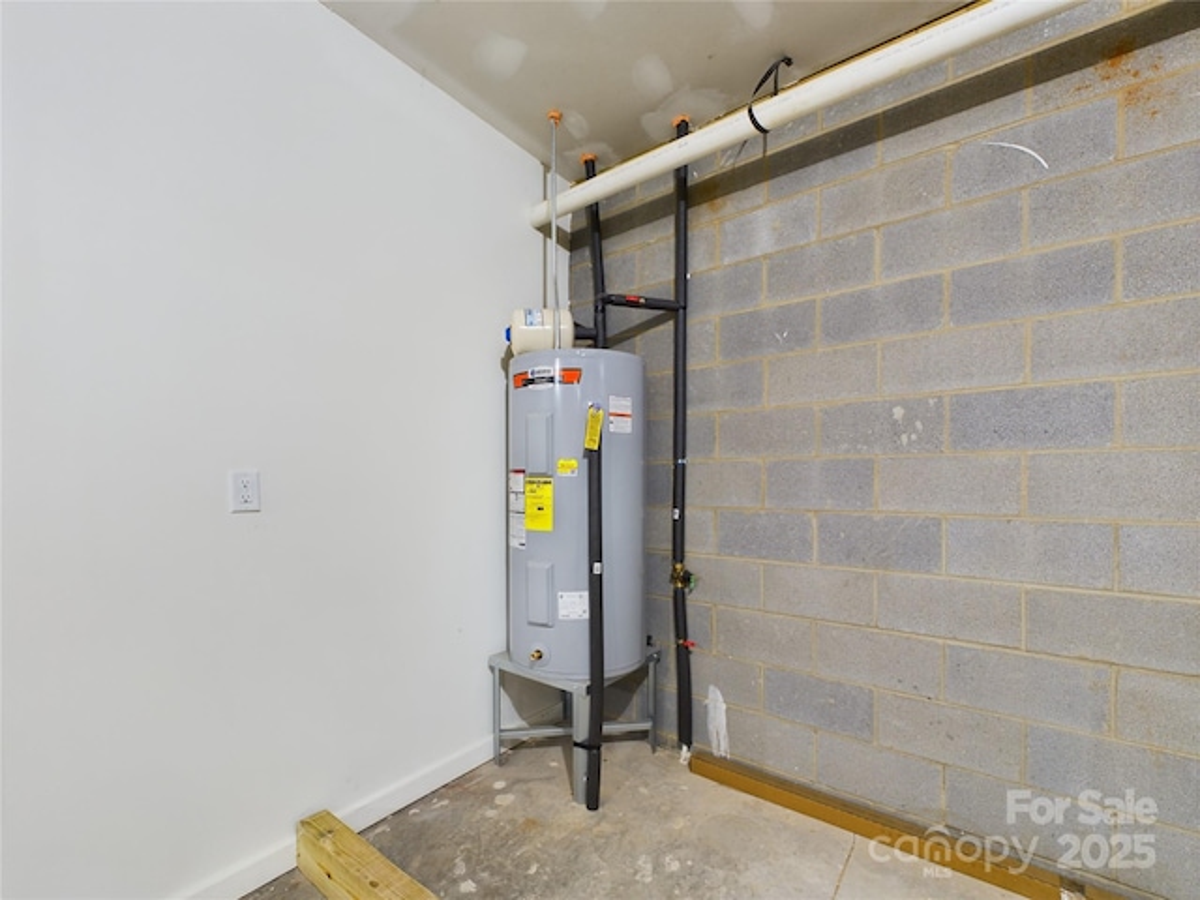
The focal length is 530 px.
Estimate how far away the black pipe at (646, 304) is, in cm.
203.3
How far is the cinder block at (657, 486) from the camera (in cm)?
220.3
